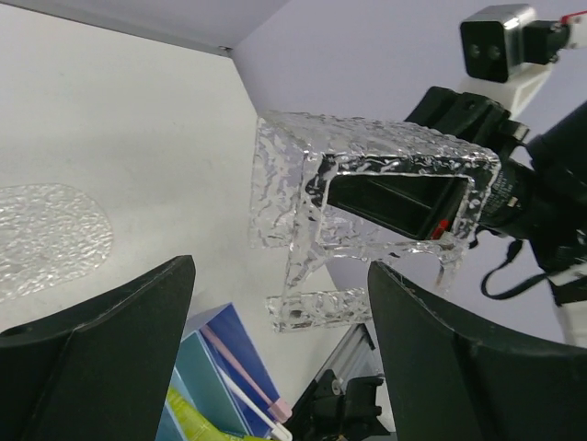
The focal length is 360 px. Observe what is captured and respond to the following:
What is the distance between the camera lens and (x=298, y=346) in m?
0.685

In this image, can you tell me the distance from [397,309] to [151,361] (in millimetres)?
74

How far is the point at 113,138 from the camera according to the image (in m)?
0.518

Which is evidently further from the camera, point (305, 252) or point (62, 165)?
point (62, 165)

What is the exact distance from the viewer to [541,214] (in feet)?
0.923

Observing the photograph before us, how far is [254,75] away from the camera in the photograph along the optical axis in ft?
2.911

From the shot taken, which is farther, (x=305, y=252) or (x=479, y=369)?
(x=305, y=252)

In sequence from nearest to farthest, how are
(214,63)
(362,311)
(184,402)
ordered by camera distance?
(362,311)
(184,402)
(214,63)

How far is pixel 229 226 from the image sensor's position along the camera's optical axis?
2.138 feet

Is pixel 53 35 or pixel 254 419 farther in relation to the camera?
pixel 53 35

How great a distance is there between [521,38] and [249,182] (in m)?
0.570

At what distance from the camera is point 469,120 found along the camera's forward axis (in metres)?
0.228

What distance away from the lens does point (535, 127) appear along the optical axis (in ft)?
2.120

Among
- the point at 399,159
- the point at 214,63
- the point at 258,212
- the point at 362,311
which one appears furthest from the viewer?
the point at 214,63

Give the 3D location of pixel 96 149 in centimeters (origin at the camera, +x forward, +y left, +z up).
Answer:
(48.9, 26.9, 9.7)

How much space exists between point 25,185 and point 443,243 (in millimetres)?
439

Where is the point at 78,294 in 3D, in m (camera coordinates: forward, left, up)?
(0.407, 0.246, -0.084)

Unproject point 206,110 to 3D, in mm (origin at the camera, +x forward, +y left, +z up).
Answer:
(713, 171, 215)

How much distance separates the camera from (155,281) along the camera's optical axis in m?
0.111

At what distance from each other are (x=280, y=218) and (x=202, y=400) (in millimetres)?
345

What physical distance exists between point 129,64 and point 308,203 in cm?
57.7

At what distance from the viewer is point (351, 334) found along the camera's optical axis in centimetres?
85.8

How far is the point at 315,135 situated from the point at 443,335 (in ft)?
0.369
